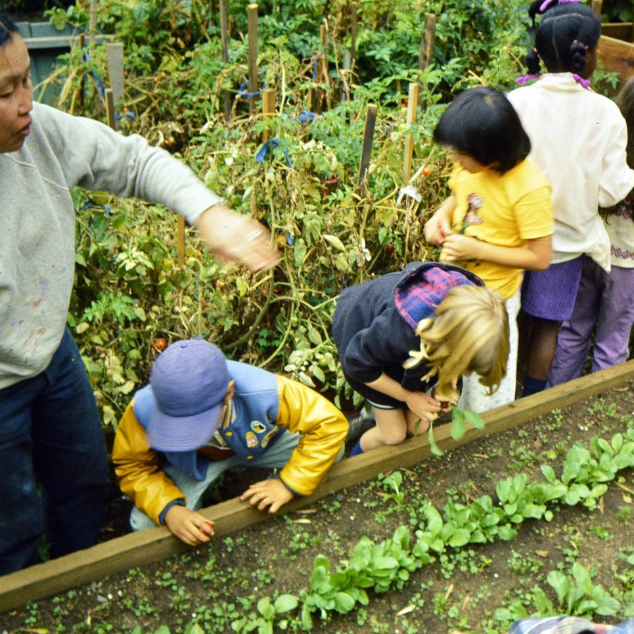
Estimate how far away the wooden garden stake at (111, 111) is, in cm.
387.5
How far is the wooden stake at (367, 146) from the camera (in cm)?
339.5
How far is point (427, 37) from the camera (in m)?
4.25
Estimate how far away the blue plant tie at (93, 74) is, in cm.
464.1
